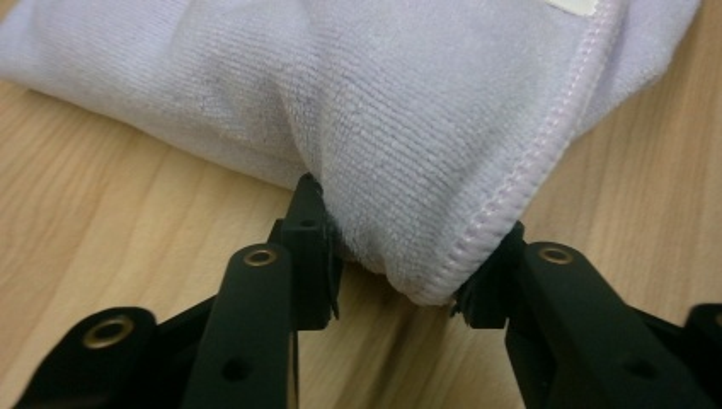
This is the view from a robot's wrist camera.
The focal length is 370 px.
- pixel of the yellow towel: No yellow towel in view.
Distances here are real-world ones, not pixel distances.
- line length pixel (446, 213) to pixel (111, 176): 0.142 meters.
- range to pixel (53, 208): 0.147 meters.
